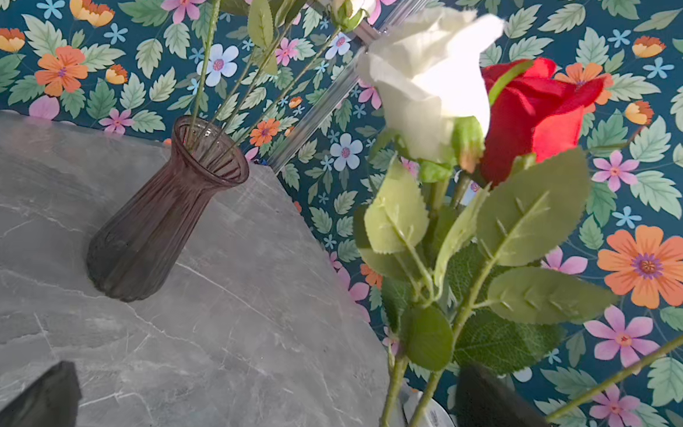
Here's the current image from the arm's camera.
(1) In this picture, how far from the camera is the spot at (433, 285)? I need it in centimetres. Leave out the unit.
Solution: 19.0
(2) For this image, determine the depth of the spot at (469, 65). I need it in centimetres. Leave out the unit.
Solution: 15.6
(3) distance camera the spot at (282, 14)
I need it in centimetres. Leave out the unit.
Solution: 44.8
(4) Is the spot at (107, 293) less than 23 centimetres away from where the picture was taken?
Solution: No.
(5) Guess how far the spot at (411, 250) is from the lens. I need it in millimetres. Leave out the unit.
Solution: 186
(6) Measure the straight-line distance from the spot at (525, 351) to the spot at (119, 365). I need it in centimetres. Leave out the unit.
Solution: 39.6
